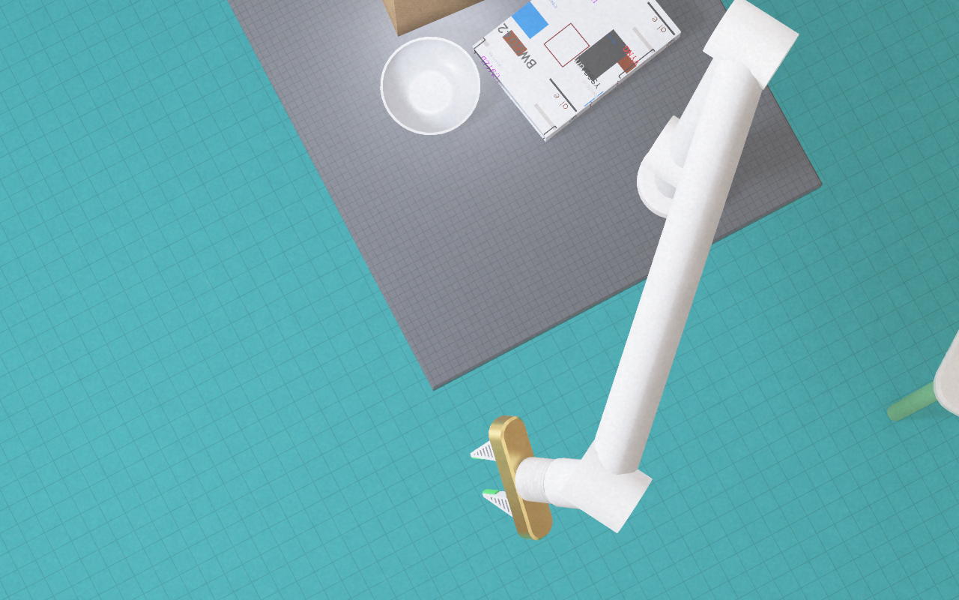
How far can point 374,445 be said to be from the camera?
4198 millimetres

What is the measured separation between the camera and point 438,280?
3.306 meters

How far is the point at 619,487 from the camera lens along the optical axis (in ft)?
9.609

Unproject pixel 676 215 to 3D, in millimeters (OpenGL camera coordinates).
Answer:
(221, 95, -2899)

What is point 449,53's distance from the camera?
3.329 m

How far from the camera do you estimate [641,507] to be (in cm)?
418.7

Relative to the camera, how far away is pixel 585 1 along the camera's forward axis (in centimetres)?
332.6

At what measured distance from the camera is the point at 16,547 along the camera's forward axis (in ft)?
13.695

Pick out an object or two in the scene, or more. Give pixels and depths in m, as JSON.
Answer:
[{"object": "book", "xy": [572, 54], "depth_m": 3.316}]

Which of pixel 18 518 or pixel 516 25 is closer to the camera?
pixel 516 25

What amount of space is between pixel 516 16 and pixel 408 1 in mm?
185

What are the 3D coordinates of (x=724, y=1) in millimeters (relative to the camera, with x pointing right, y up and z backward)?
(407, 497, -4299)

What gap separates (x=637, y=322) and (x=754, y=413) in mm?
1322

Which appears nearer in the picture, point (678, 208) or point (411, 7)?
point (678, 208)

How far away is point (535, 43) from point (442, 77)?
128mm

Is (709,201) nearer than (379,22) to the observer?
Yes

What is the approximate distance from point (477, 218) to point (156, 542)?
44.08 inches

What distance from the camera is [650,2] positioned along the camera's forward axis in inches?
130.94
